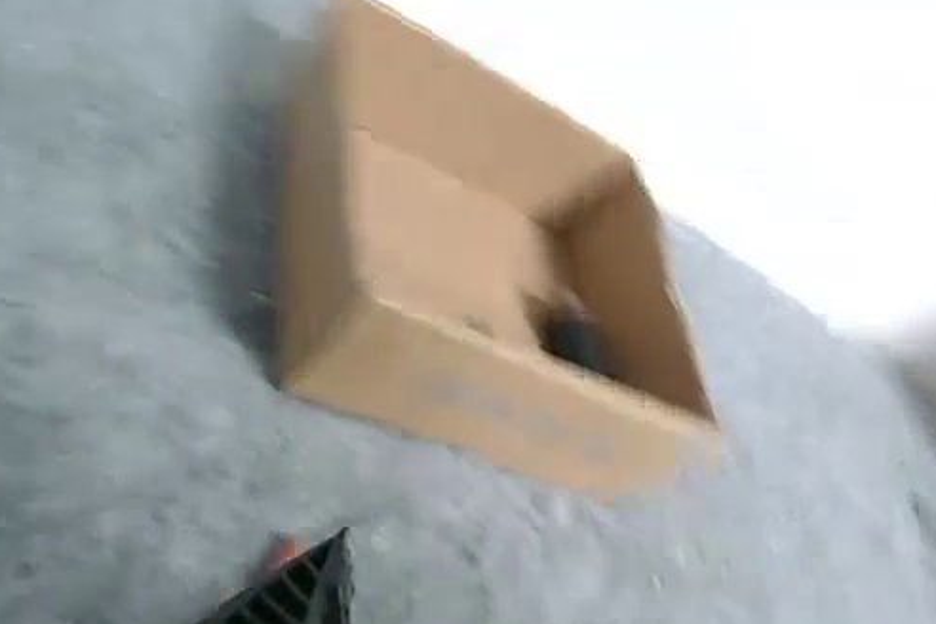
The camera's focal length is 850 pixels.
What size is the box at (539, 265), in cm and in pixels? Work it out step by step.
Real span ≈ 16.2 cm
Opposite edges: (282, 178), (681, 314)
Span in the image = √((681 − 282)² + (314 − 178)²) = 422 px
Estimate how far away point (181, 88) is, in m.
0.313
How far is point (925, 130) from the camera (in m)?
0.458
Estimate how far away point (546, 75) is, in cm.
44.2
